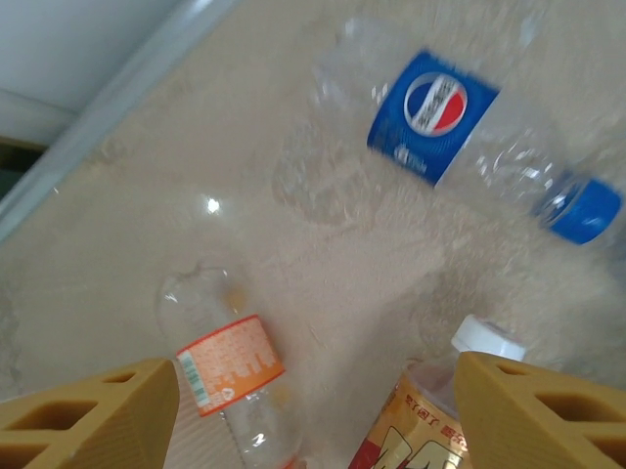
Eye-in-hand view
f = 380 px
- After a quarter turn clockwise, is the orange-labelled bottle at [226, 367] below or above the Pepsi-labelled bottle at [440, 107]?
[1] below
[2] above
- 2
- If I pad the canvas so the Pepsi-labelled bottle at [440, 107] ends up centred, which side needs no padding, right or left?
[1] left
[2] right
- 1
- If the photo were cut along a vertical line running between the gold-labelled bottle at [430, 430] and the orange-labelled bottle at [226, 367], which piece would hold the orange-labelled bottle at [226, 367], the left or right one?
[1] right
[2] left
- 2
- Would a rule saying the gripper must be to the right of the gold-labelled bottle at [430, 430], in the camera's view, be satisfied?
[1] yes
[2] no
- 2
